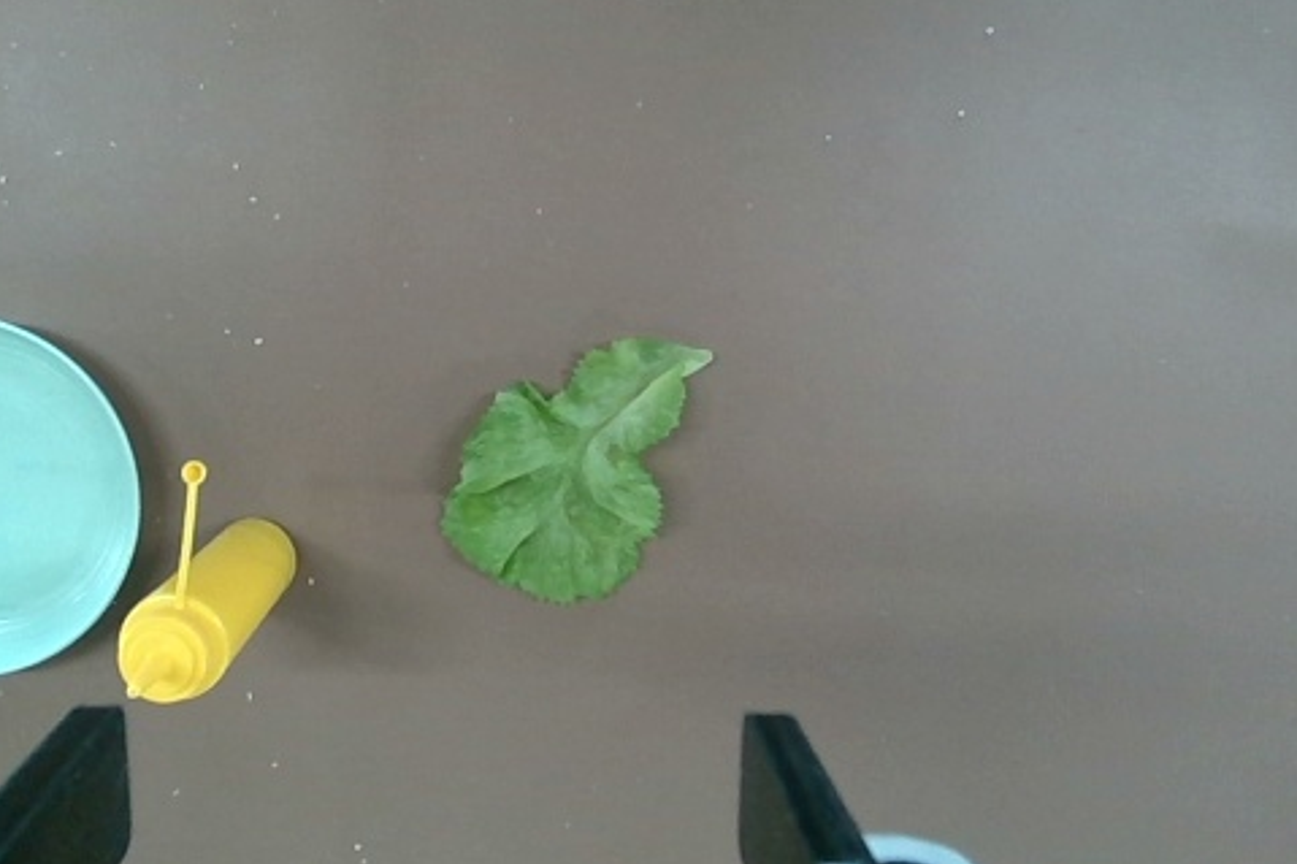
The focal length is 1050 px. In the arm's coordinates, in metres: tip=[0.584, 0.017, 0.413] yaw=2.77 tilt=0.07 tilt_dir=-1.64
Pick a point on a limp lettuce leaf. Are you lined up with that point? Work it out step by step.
Limp lettuce leaf: pixel (567, 467)
Spot straight below the gripper: (501, 427)
Error right in the image ≈ 0.035 m
Error up in the image ≈ -0.022 m
Image right, in the arm's axes = (cos(yaw), sin(yaw)) = (cos(2.77), sin(2.77)) = (-0.932, 0.363)
Image up, in the arm's axes = (-sin(yaw), cos(yaw)) = (-0.363, -0.932)
Move = error right · image right + error up · image up = 0.035 · (-0.932, 0.363) + (-0.022) · (-0.363, -0.932) = (-0.025, 0.033) m
New position = tip + move = (0.584, 0.017) + (-0.025, 0.033) = (0.559, 0.050) m
Length of the move = √((-0.025)² + 0.033²) = 0.041 m
Lined up (within 0.02 m)? 0.041 ≥ 0.02, so no
